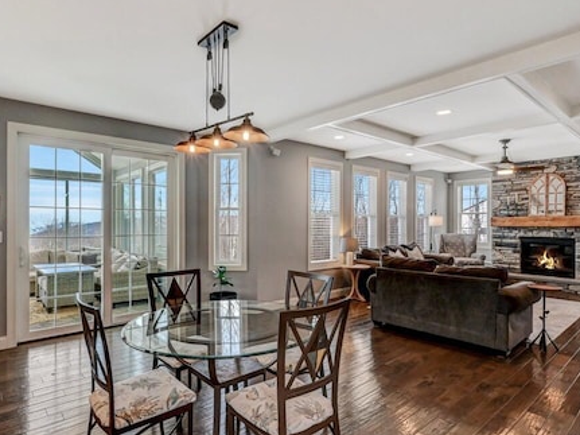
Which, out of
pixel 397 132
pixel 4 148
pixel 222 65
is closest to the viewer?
pixel 222 65

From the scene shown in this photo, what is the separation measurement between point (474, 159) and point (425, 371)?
5.68 metres

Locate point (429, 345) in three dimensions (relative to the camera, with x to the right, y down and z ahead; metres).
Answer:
(1.54, 1.41, 4.35)

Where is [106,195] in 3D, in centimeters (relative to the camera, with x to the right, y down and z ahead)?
(-232, -28, 463)

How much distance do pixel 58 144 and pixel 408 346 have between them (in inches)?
181

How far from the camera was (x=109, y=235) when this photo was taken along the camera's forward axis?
463 centimetres

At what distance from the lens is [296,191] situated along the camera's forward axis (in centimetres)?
628

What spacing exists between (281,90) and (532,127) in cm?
348

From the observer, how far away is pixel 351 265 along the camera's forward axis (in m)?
6.71

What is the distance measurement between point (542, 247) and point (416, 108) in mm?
5660

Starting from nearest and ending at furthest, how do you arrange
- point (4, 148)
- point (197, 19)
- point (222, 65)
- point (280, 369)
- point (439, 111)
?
point (280, 369) → point (197, 19) → point (222, 65) → point (4, 148) → point (439, 111)

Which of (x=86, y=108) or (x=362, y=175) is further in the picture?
(x=362, y=175)

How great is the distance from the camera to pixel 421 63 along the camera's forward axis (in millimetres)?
3237

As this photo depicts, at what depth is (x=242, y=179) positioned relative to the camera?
562 centimetres

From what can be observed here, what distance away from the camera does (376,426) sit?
2640mm

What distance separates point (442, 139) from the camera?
5.93 meters

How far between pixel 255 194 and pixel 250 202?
0.45 feet

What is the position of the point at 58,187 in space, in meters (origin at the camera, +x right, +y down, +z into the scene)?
(-2.73, -0.35, 4.27)

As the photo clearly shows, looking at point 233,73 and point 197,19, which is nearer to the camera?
point 197,19

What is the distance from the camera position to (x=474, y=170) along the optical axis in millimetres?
9776

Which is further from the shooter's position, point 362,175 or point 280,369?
point 362,175

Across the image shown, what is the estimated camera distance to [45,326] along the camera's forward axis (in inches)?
167

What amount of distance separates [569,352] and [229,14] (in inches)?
184
